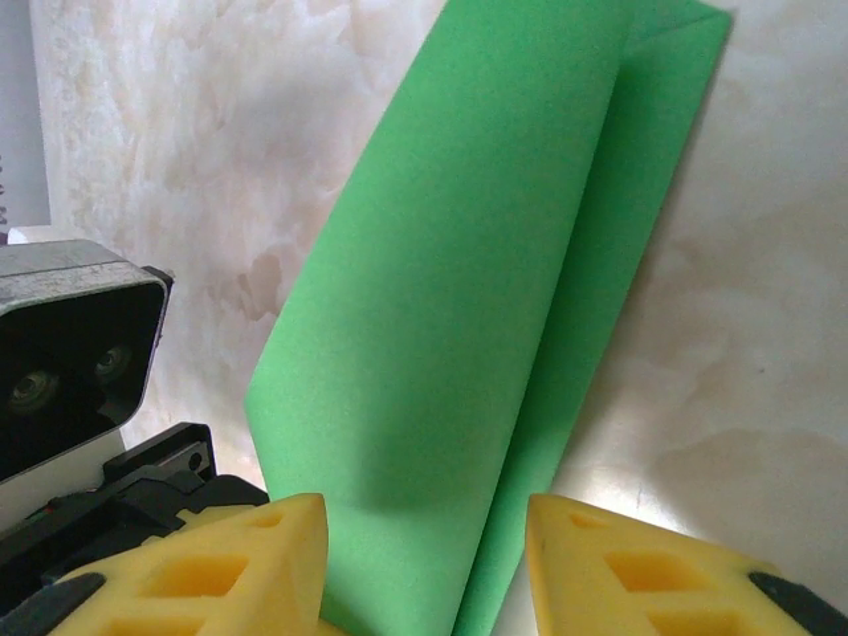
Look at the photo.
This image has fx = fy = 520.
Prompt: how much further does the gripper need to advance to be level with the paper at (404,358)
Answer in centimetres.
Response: 1.2 cm.

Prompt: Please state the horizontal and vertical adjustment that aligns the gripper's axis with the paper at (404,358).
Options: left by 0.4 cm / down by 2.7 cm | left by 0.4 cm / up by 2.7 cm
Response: left by 0.4 cm / up by 2.7 cm

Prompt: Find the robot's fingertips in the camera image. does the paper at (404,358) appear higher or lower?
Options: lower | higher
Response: higher

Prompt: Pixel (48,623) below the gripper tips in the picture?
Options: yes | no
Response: yes

